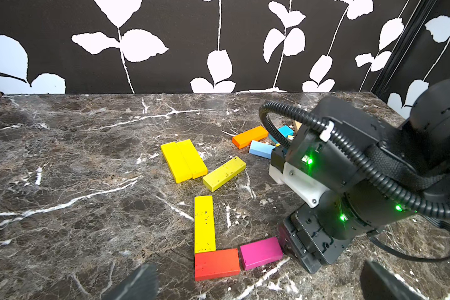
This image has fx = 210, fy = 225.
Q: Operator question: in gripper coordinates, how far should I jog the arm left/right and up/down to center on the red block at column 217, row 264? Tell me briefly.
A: You'd move 5.1 centimeters left and 17.0 centimeters down.
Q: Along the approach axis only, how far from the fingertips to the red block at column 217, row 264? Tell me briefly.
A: Still 13.0 centimeters.
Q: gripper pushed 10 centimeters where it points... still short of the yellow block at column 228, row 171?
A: yes
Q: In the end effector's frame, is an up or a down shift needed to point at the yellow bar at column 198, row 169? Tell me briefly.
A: It's down.
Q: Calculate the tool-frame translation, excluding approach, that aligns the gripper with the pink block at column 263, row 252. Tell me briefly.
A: Move 1.3 centimeters right and 17.6 centimeters down.
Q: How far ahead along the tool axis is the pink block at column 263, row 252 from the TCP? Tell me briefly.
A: About 15.3 centimeters.
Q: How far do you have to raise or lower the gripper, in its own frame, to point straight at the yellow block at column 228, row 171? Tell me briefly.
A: It's 12.9 centimeters down in the gripper's frame.
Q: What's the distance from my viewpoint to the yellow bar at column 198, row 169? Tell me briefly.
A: Roughly 40.1 centimeters from the viewpoint.
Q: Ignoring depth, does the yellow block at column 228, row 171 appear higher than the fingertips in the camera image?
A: Yes.
